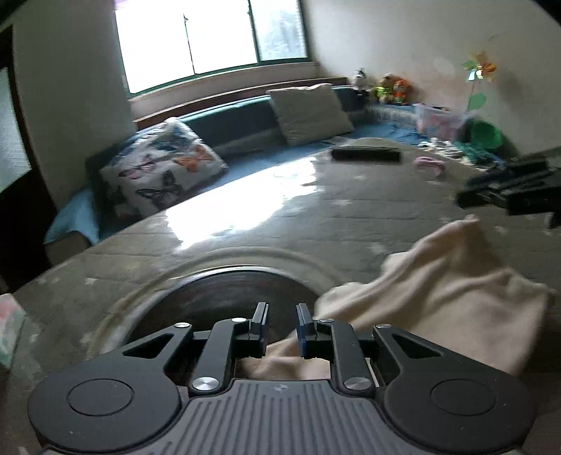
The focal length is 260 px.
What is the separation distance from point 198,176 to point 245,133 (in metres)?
0.613

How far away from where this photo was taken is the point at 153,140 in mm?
1322

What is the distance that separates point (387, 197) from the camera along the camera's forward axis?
39.0 centimetres

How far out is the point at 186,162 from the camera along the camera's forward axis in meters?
1.342

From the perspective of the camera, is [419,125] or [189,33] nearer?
[419,125]

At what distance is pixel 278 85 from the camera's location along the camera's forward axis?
7.233ft

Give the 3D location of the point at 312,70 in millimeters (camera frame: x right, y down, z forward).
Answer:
(340, -2042, 2507)

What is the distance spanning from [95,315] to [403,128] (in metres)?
2.238

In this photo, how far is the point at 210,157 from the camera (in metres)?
1.445

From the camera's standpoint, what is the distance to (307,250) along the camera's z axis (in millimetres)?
314

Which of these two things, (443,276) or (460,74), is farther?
(460,74)

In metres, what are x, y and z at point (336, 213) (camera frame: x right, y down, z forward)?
(0.077, -0.048, 0.371)

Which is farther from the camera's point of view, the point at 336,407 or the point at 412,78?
the point at 412,78

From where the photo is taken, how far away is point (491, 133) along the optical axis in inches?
49.57

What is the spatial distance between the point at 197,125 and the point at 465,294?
1.777 meters

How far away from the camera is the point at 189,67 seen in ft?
6.523

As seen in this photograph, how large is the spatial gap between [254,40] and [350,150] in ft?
8.485
